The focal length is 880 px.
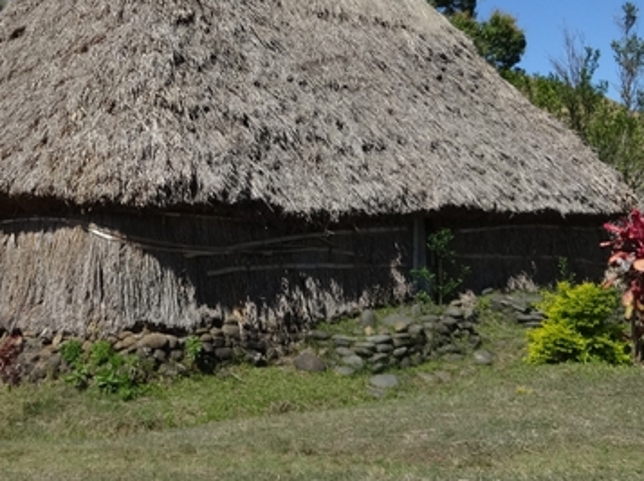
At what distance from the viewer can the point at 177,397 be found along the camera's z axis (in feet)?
33.0

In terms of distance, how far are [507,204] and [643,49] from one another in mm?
9736

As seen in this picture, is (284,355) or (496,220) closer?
(284,355)

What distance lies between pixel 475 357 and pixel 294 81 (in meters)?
4.68

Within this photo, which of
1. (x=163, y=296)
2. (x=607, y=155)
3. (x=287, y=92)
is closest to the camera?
(x=163, y=296)

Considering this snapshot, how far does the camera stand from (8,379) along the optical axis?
1064cm

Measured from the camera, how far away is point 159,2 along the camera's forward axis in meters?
12.0

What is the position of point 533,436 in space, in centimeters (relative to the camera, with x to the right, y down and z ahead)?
(180, 169, 813)

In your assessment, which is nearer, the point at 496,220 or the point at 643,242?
the point at 643,242

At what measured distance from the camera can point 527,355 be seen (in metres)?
12.1

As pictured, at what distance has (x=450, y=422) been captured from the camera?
8.80 metres

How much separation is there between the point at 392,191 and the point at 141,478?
6.78 metres

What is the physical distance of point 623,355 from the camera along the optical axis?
11.7m

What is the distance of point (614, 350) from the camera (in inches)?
461

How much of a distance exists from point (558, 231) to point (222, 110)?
822 centimetres

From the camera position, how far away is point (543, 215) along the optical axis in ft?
52.7

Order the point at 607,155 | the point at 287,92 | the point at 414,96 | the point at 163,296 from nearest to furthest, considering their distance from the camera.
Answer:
1. the point at 163,296
2. the point at 287,92
3. the point at 414,96
4. the point at 607,155

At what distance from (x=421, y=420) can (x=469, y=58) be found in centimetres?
1145

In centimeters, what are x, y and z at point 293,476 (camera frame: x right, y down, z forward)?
(-24, 181, 700)

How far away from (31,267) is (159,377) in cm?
235

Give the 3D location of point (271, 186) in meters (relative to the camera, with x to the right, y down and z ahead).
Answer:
(-0.64, -0.68, 11.12)

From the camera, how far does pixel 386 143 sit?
13508 mm

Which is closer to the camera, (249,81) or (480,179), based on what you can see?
(249,81)
